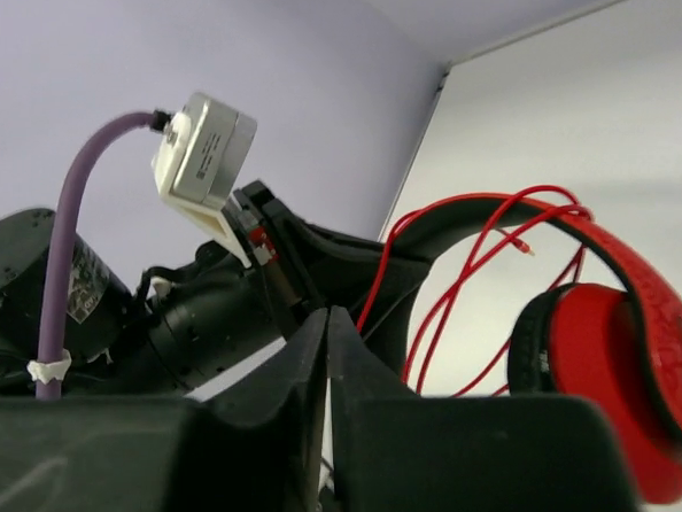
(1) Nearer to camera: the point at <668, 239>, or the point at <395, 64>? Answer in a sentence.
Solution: The nearer one is the point at <668, 239>.
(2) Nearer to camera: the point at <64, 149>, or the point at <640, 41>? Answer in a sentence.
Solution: The nearer one is the point at <640, 41>.
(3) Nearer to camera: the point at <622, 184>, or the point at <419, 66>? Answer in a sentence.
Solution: The nearer one is the point at <622, 184>.
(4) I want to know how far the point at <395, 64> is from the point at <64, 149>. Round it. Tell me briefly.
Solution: Looks like 55 centimeters.
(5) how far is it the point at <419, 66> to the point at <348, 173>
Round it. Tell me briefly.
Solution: roughly 25 centimeters
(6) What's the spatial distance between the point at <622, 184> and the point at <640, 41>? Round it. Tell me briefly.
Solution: About 18 centimeters.
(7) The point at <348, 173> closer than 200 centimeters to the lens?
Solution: yep
